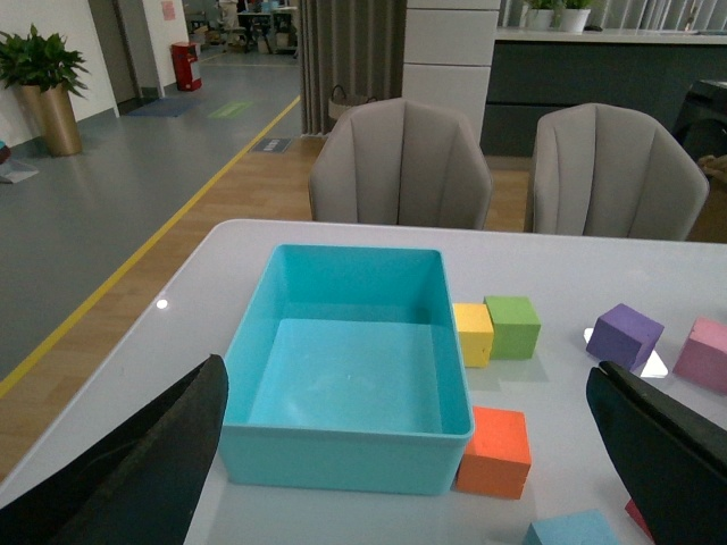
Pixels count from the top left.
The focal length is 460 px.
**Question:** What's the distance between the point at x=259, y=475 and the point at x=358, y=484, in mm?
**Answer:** ~95 mm

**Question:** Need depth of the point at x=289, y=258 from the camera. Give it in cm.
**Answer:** ~65.4 cm

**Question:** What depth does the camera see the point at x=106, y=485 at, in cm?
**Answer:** ~6.3 cm

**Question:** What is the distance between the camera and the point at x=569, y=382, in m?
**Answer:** ~0.566 m

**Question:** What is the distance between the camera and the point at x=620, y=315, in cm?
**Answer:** ~58.0 cm

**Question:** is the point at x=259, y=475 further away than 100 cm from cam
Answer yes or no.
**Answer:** no

